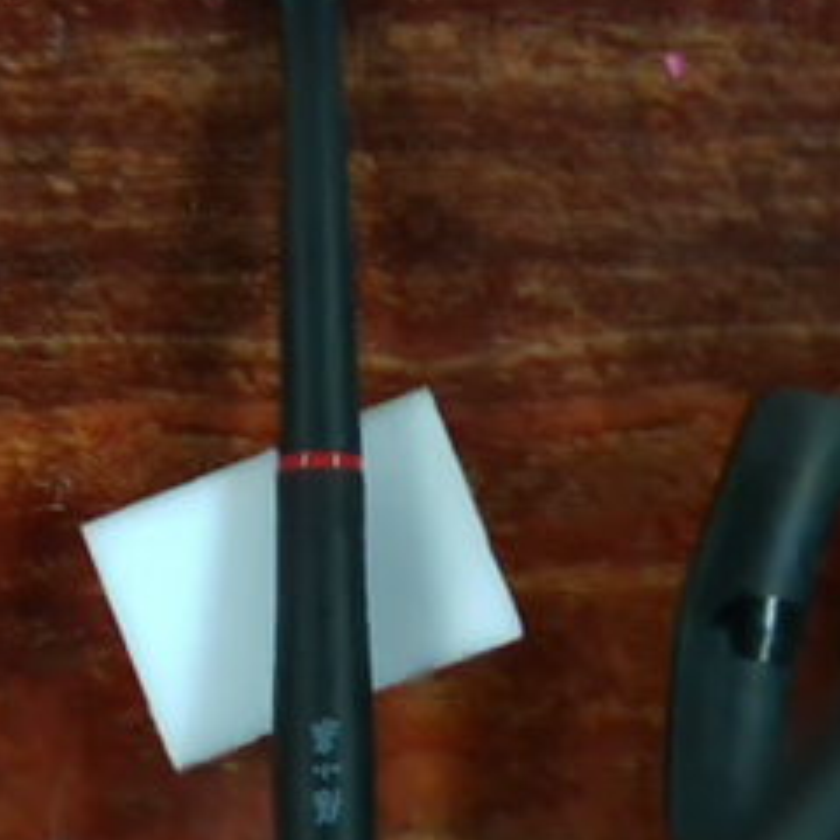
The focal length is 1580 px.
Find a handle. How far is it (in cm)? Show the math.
Location: (799, 456)
Endpoints: (683, 601), (800, 635)
Size in the image = sqrt((800 - 683)^2 + (635 - 601)^2) = 122 px
Actual size ≈ 2.5 cm
Distance from the camera = focal length * actual size / size in the image = 1580 * 2.5 / 122 = 32.4 cm
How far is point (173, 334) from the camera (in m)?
0.448
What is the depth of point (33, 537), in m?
0.448
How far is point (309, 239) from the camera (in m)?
0.412
